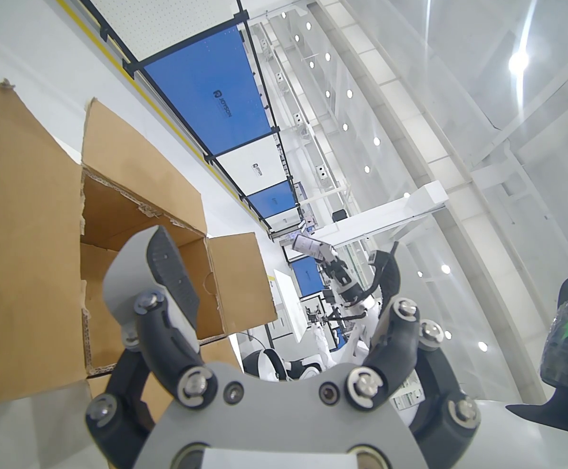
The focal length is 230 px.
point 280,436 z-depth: 5.0 centimetres
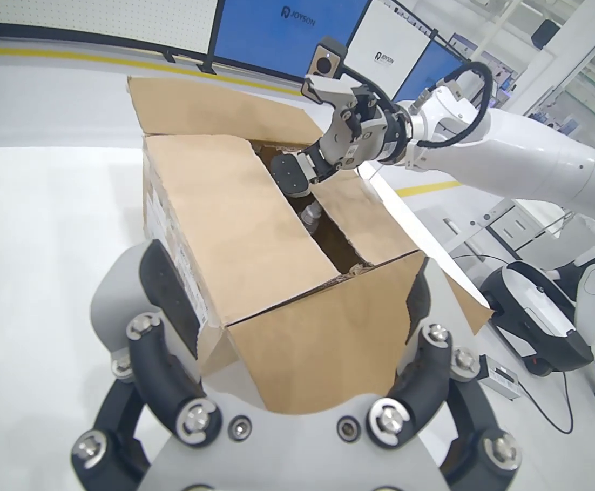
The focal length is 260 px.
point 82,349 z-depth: 27.1 centimetres
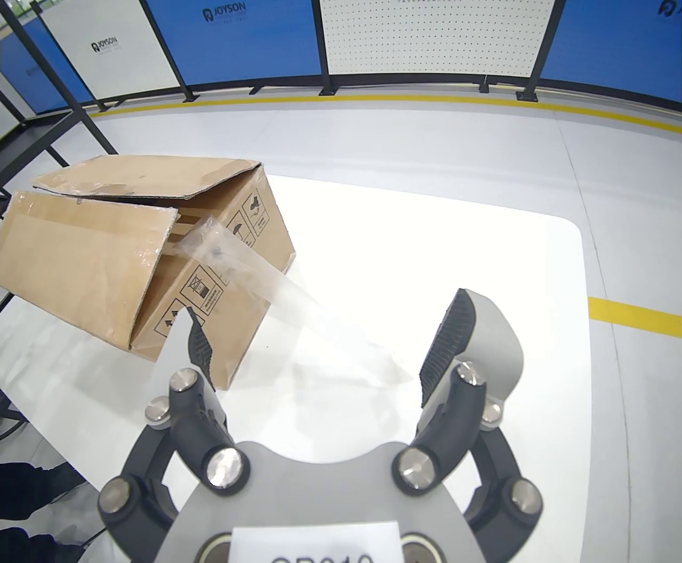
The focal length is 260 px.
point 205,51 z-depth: 209.1 centimetres
